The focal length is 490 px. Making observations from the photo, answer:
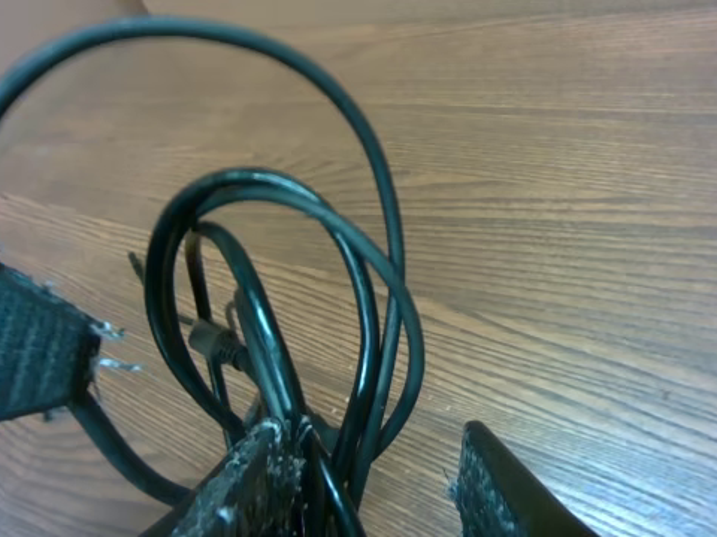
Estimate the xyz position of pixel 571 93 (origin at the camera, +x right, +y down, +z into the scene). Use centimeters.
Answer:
(18.7, -15.4, 41.4)

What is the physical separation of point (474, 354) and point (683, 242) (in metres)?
0.151

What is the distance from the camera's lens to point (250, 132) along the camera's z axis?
1.806 ft

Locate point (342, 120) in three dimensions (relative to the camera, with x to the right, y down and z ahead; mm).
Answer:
(-16, -155, 504)

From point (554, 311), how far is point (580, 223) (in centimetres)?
7.4

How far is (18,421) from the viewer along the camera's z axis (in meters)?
0.395

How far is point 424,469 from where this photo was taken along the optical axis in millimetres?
267

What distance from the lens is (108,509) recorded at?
32.0 centimetres

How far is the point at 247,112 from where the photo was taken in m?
0.583

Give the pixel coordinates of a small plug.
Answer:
[215,342]

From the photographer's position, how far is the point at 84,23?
0.817m

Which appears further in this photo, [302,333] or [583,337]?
[302,333]

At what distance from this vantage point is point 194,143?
1.894ft

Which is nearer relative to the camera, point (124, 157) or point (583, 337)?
point (583, 337)

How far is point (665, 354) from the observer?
259mm

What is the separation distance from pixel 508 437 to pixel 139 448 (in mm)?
248

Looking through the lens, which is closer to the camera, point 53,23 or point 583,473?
point 583,473

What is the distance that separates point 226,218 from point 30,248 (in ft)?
0.840
